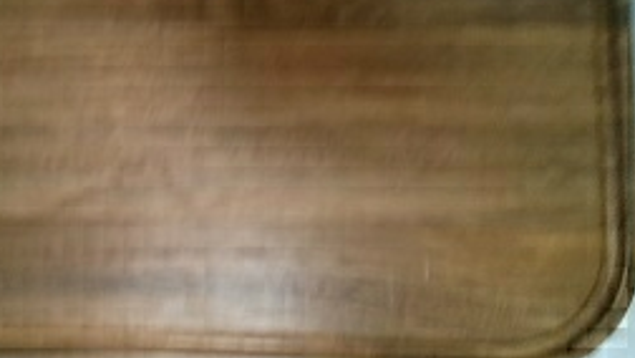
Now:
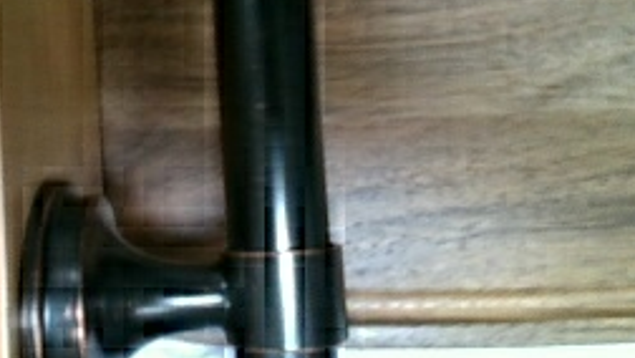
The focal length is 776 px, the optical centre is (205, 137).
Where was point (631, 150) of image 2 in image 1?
[113, 245]
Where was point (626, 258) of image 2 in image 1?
[102, 316]
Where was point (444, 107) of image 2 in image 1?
out of view
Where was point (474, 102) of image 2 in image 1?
[18, 206]
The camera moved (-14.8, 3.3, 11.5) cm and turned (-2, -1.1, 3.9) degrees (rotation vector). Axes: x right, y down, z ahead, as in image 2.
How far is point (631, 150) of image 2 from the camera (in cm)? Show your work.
Same point in image 1: (113, 245)
Lens distortion: small
Without the rotation = (113, 245) rotated by (2, 1.1, -3.9) degrees = (135, 223)
Disparity in x = 135 - 631 = -496 px
Pixels from centre = 135 - 205 = -70 px
Depth = (focal length * move right - pixels from centre * move ahead) / disparity = (776 * (-14.8) - (-70) * 11.5) / (-496) = (-11484.8 - (-805)) / (-496) = -10679.8 / (-496) = 21.5 cm
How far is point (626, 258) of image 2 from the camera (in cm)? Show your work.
Same point in image 1: (102, 316)
Lens distortion: small
Without the rotation = (102, 316) rotated by (2, 1.1, -3.9) degrees = (129, 293)
Disparity in x = 129 - 626 = -497 px
Pixels from centre = 129 - 205 = -76 px
Depth = (focal length * move right - pixels from centre * move ahead) / disparity = (776 * (-14.8) - (-76) * 11.5) / (-497) = (-11484.8 - (-874)) / (-497) = -10610.8 / (-497) = 21.3 cm
